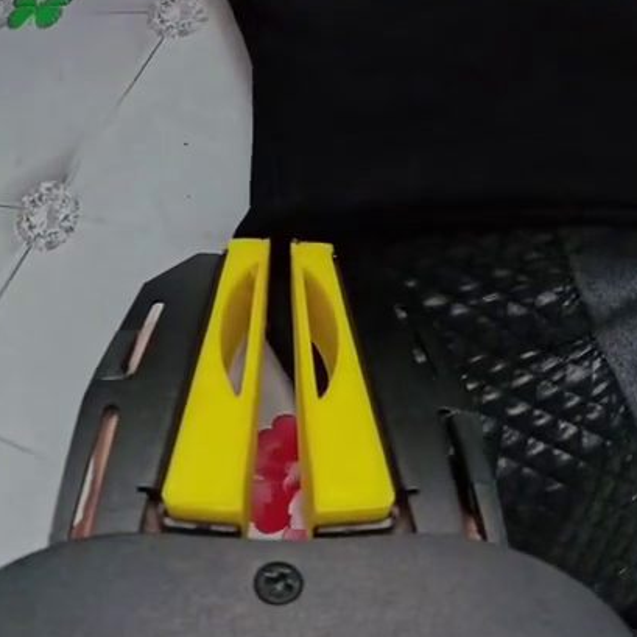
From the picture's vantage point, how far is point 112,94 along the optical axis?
18.1cm

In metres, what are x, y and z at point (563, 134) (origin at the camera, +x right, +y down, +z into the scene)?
(0.112, -0.078, 0.169)

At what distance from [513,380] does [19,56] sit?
0.302 meters

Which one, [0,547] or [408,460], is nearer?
[408,460]

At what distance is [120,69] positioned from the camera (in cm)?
18.1

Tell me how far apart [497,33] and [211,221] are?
0.526 feet

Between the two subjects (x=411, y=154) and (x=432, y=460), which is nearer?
(x=432, y=460)

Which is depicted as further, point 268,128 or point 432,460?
point 268,128

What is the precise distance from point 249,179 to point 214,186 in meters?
0.021

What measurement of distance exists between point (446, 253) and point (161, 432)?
0.142 meters

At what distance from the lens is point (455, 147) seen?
0.167m

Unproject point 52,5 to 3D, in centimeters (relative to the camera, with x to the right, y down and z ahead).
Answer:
(-15.4, -17.4, 17.8)

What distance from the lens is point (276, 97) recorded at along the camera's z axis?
16.9 centimetres

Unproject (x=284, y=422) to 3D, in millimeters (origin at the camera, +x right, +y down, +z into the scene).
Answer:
(-14, 45, 187)

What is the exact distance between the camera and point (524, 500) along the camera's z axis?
17.4 cm

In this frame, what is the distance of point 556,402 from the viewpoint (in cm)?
17.8

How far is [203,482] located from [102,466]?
18 mm

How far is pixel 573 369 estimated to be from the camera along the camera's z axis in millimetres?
180

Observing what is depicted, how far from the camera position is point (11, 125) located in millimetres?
178

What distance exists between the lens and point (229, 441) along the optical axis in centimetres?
7.4

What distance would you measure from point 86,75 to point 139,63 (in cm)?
3.0
